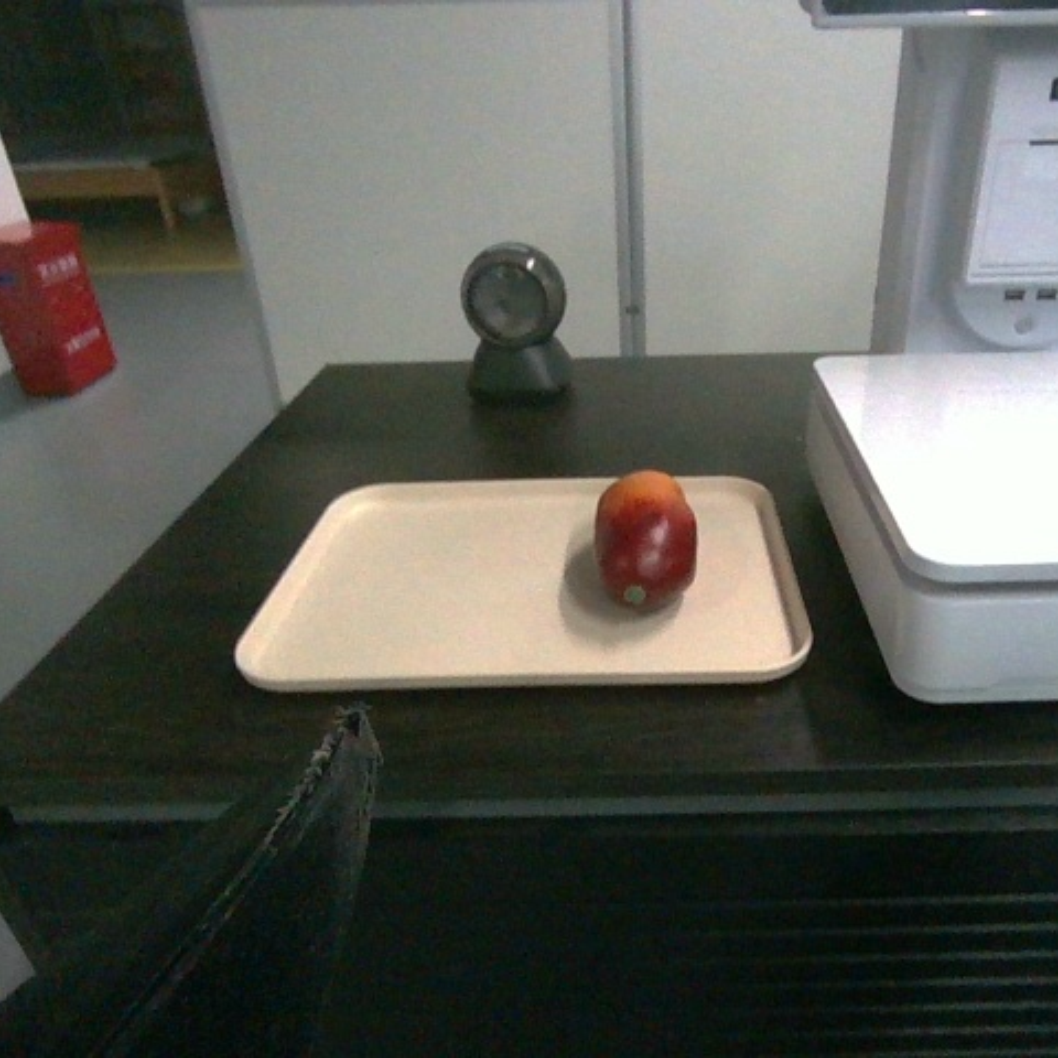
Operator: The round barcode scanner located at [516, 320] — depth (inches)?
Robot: 31.0 inches.
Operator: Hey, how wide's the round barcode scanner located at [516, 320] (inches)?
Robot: 3.3 inches.
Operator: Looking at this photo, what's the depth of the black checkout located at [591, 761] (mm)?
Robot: 411 millimetres.
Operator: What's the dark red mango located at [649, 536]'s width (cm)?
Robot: 5.8 centimetres.
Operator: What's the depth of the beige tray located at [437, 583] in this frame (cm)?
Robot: 54.2 centimetres.
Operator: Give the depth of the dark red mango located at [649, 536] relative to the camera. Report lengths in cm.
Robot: 48.7 centimetres.
